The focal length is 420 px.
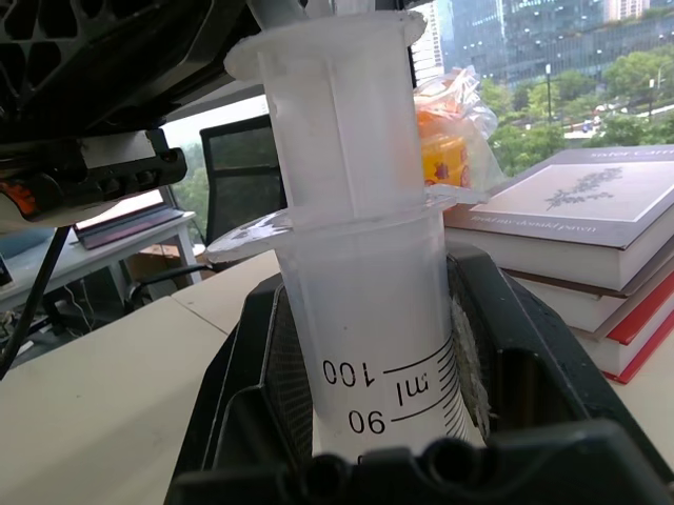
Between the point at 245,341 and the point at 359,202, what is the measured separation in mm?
31

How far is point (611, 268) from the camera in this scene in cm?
27.2

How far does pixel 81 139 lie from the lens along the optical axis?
10.6 cm

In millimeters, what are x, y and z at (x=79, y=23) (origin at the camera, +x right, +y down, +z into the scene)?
(-41, -37, 68)

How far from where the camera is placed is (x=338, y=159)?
7.2 centimetres

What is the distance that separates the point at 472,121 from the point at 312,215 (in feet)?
1.35

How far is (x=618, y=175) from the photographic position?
1.277 feet

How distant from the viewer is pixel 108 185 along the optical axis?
115 millimetres

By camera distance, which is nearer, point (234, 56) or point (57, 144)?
point (234, 56)

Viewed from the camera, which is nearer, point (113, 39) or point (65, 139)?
point (113, 39)

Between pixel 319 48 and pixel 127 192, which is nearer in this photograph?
pixel 319 48

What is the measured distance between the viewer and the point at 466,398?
85 millimetres

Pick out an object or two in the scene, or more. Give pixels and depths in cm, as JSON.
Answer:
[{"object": "white plunger", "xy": [335, 116], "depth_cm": 7.0}, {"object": "barrel", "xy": [368, 304], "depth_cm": 7.4}]

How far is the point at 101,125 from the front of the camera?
10.5 centimetres

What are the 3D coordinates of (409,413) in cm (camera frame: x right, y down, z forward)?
(1.5, 3.2, 8.1)

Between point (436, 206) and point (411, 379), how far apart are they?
33 mm

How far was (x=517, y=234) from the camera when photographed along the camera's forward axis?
32.0 cm
